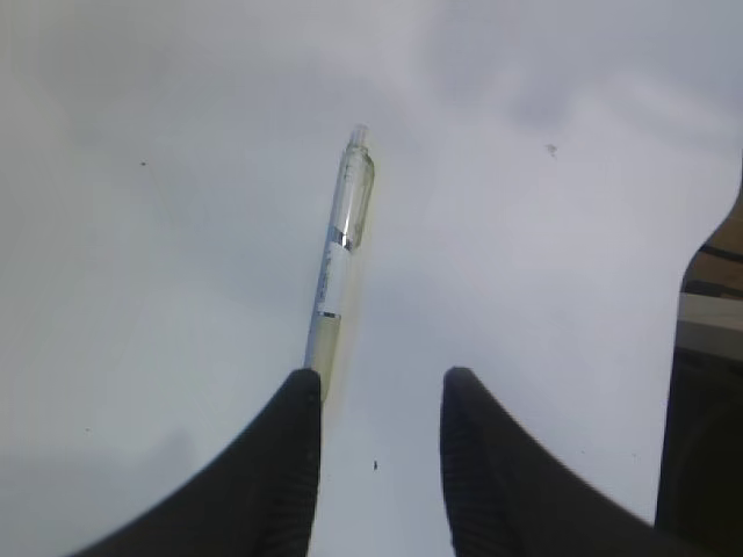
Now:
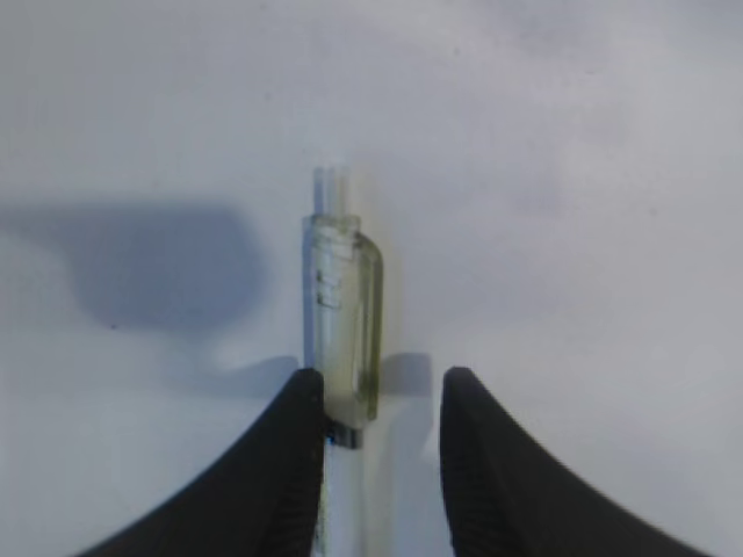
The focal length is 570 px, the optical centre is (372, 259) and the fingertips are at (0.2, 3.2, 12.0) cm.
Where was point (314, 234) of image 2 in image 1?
[348, 151]
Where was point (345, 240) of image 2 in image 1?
[360, 155]
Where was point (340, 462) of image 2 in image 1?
[340, 252]
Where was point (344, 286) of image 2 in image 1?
[356, 173]
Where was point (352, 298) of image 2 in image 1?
[359, 180]
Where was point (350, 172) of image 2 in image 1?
[367, 130]
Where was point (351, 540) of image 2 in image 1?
[337, 296]
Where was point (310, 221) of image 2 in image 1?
[346, 148]
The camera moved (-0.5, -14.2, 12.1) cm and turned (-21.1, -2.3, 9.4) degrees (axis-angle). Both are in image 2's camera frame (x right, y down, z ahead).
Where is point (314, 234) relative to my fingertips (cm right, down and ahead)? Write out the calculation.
In image 1: (348, 151)
Lens distortion: small
Corrected for the turn = (348, 151) rotated by (21.1, 2.3, -9.4) degrees = (330, -89)
Shift in y = -89 − 234 = -323 px
Pixels from centre = -89 − 259 = -348 px
Depth = (focal length × move down − pixels from centre × move ahead) / shift = (570 × (-14.2) − (-348) × 12.1) / (-323) = (-8094 − (-4210.8)) / (-323) = -3883.2 / (-323) = 12.0 cm
Right of the camera = (x − centre x) × depth / focal length = (314 − 372) × 12.0 / 570 = -1.2 cm
Down from the camera = (y − centre y) × depth / focal length = (234 − 259) × 12.0 / 570 = -0.5 cm
From the fingertips = (right, down, depth) − fingertips = (-1.2, -0.5, 12.0) − (0.2, 3.2, 12.0) = (-1.4, -3.7, 0.0) cm
Between the fingers? no
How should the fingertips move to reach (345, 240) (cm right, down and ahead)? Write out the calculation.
In image 1: (360, 155)
Lens distortion: small
Corrected for the turn = (360, 155) rotated by (21.1, 2.3, -9.4) degrees = (344, -86)
Shift in y = -86 − 240 = -326 px
Pixels from centre = -86 − 259 = -345 px
Depth = (focal length × move down − pixels from centre × move ahead) / shift = (570 × (-14.2) − (-345) × 12.1) / (-326) = (-8094 − (-4174.5)) / (-326) = -3919.5 / (-326) = 12.0 cm
Right of the camera = (x − centre x) × depth / focal length = (345 − 372) × 12.0 / 570 = -0.6 cm
Down from the camera = (y − centre y) × depth / focal length = (240 − 259) × 12.0 / 570 = -0.4 cm
From the fingertips = (right, down, depth) − fingertips = (-0.6, -0.4, 12.0) − (0.2, 3.2, 12.0) = (-0.8, -3.6, 0.0) cm
Between the fingers? no
